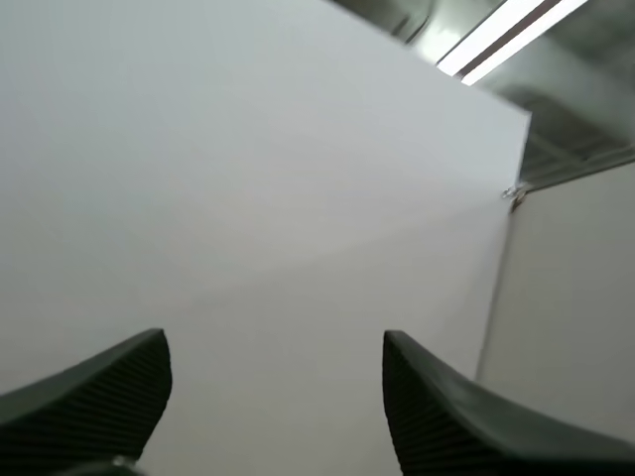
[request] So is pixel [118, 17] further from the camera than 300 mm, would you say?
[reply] Yes.
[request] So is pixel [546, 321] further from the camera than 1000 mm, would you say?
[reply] No.
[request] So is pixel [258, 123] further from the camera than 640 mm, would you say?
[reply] No.
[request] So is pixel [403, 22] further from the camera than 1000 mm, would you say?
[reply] Yes.
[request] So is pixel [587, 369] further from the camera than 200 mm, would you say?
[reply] Yes.
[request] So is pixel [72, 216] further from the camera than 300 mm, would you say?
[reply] Yes.
